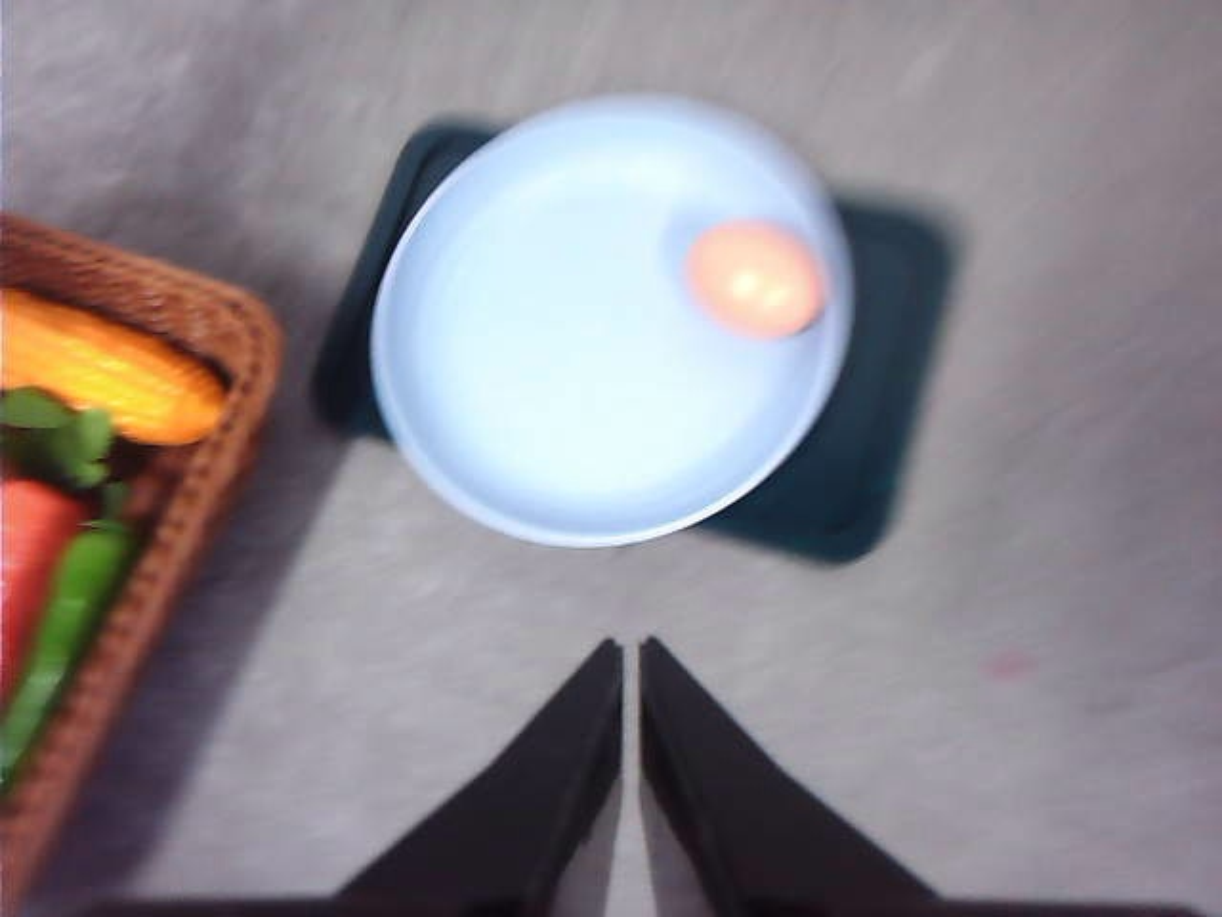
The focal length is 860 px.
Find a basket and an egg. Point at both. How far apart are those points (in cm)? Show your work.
Basket: pixel (205, 316), depth ≈ 36.1 cm
Egg: pixel (753, 276), depth ≈ 34.2 cm
Gap in the image plane ≈ 22.5 cm
Depth gap = 36.1 − 34.2 = 1.9 cm
Total distance = √(gap in the image plane² + depth gap²) = √(22.5² + 1.9²) = 22.6 cm
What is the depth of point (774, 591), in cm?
35.5
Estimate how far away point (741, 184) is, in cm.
37.7
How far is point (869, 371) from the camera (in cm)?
37.1
